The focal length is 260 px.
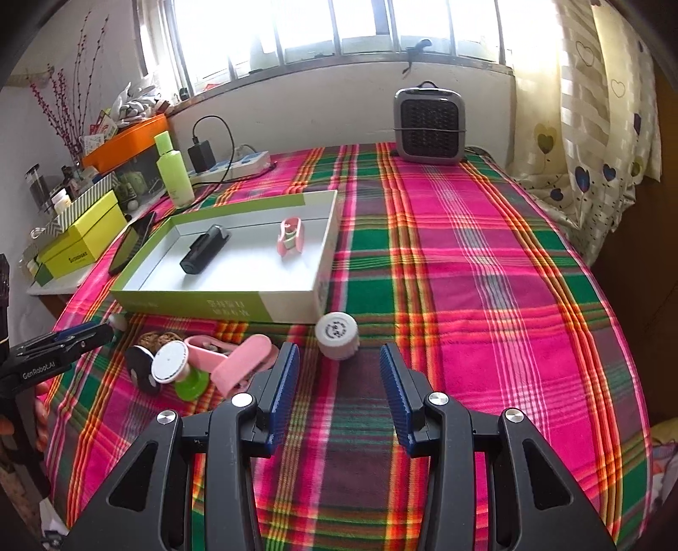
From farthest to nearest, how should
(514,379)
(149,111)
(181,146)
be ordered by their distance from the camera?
(181,146), (149,111), (514,379)

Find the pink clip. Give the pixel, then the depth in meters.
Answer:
(290, 235), 0.256 meters

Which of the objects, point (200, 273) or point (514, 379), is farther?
point (200, 273)

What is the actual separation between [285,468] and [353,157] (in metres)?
0.486

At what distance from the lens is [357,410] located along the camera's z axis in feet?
0.464

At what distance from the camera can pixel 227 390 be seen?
0.141 meters

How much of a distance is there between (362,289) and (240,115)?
2.077ft

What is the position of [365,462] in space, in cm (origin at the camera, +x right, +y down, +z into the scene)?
(1.6, 9.7, 11.8)

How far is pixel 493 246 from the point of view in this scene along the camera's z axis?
0.223 m

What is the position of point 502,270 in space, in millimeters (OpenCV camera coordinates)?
(147, -13, 198)

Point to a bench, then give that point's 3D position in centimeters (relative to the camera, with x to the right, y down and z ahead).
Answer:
(487,263), at (13.5, -1.9, 20.6)

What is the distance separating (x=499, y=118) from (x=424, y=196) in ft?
1.549

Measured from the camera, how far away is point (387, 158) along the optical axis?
430 millimetres

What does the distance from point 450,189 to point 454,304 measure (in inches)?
8.18

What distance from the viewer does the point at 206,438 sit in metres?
0.064

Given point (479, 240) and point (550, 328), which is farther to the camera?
point (479, 240)

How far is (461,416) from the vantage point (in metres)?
0.068

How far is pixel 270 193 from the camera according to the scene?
14.45 inches

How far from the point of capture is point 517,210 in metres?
0.265
